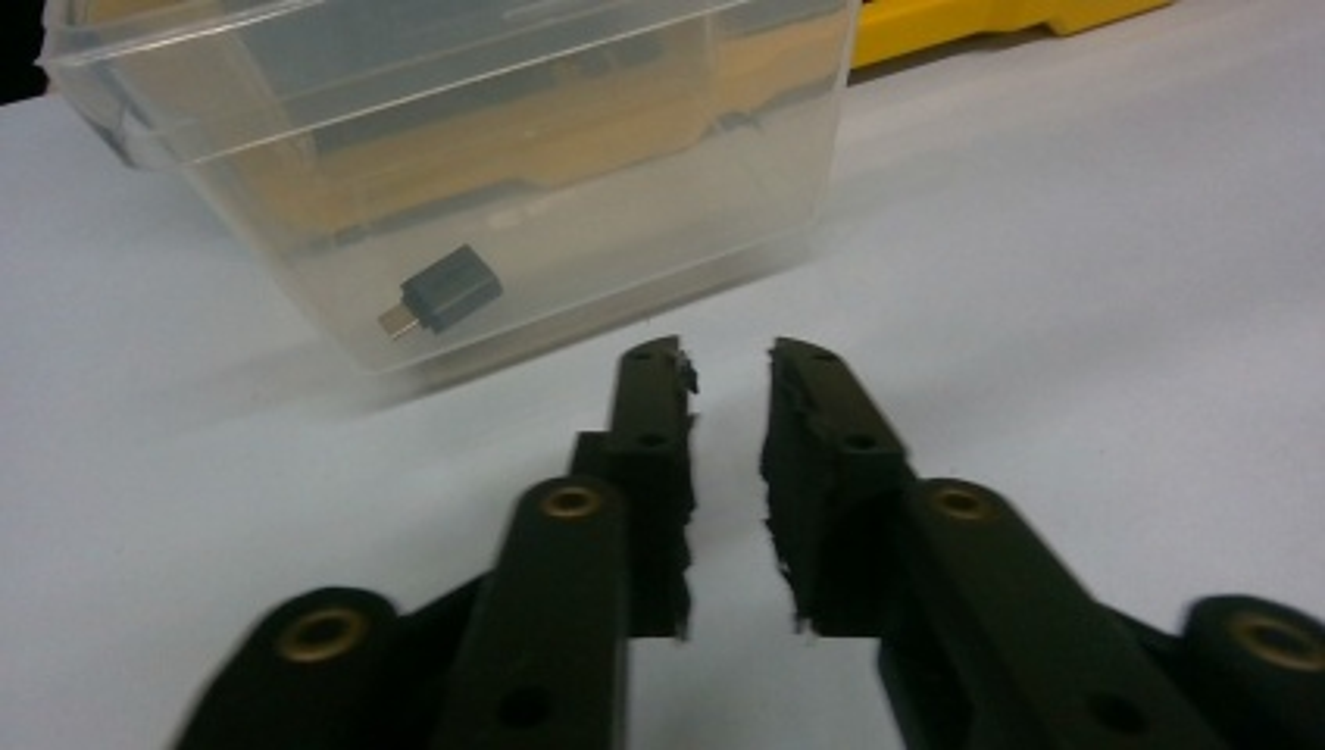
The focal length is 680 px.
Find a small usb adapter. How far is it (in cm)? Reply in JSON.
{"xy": [454, 289], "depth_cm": 14.6}
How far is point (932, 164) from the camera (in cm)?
20.5
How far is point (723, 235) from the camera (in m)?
0.161
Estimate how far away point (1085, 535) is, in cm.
14.0
